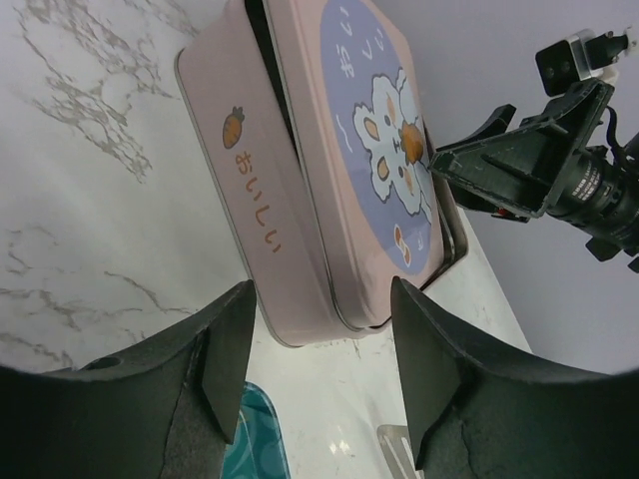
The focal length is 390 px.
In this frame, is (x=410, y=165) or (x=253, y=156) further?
(x=410, y=165)

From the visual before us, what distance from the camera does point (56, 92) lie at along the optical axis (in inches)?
6.25

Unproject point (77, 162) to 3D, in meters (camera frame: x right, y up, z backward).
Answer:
(-0.101, 0.032, -0.158)

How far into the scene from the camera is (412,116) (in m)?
0.27

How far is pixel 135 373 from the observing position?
0.205 ft

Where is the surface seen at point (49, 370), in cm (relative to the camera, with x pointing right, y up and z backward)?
(-9.4, -4.4, -13.2)

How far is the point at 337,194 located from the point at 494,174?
0.469 feet

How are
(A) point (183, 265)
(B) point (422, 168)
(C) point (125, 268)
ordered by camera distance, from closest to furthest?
(C) point (125, 268) < (A) point (183, 265) < (B) point (422, 168)

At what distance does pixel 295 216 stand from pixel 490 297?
397 millimetres

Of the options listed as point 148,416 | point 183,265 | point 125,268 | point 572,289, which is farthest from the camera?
point 572,289

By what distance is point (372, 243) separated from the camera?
0.19 meters

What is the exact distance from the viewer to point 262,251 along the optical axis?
0.20 metres

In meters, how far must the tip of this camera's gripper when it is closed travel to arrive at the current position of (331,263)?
0.03

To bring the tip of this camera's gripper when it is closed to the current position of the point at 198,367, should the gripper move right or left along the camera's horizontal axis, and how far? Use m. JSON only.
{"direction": "left", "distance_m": 0.026}

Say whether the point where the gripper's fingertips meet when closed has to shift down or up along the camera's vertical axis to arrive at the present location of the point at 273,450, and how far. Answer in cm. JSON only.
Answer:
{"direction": "down", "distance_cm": 7.6}

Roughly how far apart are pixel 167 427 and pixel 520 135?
259mm

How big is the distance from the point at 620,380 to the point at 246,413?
16.8cm

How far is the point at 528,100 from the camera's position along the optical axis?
1.527ft

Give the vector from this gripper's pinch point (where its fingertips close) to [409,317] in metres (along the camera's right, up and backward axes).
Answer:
(0.026, -0.004, 0.036)

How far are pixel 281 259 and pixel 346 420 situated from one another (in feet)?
0.37

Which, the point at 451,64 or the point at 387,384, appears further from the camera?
the point at 451,64

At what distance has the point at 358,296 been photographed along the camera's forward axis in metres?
0.18

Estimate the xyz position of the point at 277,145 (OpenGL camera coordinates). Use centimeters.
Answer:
(-2.2, 4.4, -18.0)

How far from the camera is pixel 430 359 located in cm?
9.0

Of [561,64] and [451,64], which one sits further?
[451,64]

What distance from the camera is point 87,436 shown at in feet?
0.17

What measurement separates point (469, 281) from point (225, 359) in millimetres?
403
